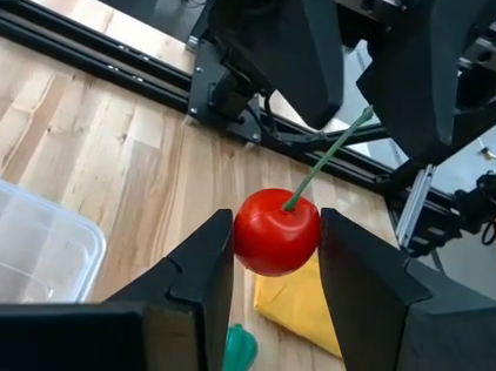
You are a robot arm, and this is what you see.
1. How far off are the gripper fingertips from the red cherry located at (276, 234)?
Close to 1.4 cm.
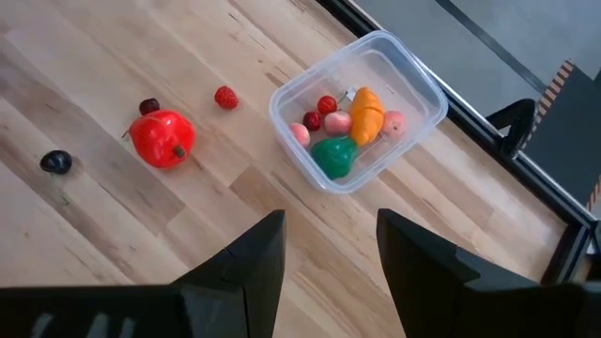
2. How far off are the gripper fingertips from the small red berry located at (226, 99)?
Close to 28.0 cm.
